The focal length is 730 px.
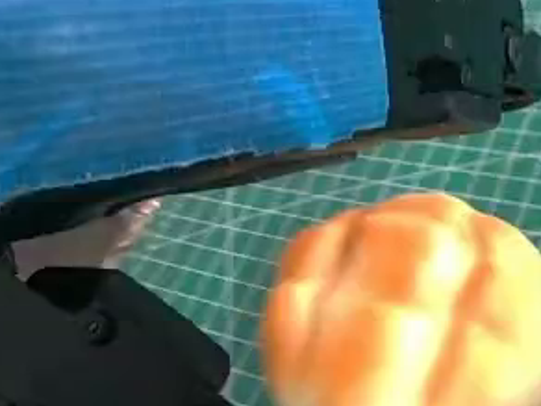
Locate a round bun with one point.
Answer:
[417,330]

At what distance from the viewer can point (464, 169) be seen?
0.237 meters

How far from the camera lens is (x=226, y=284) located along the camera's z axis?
24.8 cm

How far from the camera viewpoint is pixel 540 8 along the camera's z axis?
269 mm

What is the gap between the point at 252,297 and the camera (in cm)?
24.0

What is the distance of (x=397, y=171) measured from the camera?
0.248 m

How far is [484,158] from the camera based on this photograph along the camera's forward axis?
23.7 centimetres

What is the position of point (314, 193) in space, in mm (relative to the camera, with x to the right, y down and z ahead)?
(16, -3, 257)

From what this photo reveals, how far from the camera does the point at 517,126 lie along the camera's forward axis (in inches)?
9.39

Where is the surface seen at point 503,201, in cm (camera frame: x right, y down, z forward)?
(7.3, -0.1, 22.3)

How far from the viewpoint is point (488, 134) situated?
9.55 inches
